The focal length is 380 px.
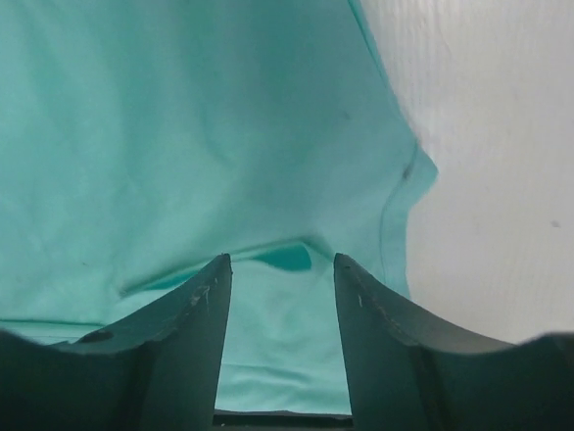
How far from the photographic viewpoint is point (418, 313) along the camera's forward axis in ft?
0.288

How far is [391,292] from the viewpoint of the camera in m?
0.103

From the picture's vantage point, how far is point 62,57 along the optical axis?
0.595ft

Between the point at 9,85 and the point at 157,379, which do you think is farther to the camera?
the point at 9,85

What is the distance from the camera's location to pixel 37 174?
220mm

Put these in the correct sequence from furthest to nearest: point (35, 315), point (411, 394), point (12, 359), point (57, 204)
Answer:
point (35, 315) → point (57, 204) → point (411, 394) → point (12, 359)

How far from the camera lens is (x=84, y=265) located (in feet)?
0.846

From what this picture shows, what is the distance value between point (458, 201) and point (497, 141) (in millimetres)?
37

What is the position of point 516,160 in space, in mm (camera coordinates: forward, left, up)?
(196, -119, 29)

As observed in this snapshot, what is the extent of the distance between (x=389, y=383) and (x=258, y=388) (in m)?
0.277

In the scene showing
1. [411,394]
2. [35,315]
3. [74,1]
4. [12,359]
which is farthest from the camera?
[35,315]

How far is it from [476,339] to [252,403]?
0.306 m

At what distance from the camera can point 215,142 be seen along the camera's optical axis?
200mm

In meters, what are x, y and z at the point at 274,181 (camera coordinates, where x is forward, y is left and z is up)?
(0.209, 0.007, 0.018)

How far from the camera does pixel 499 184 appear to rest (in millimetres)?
205

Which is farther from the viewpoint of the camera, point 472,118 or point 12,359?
point 472,118

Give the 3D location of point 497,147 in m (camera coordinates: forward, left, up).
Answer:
(0.194, -0.107, 0.035)

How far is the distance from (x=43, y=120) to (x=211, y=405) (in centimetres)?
17.5

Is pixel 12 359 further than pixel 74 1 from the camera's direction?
No

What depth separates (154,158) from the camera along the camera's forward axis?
0.208 m

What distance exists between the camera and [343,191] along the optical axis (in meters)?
0.209

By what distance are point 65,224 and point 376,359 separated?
226mm

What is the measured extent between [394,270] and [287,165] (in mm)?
96
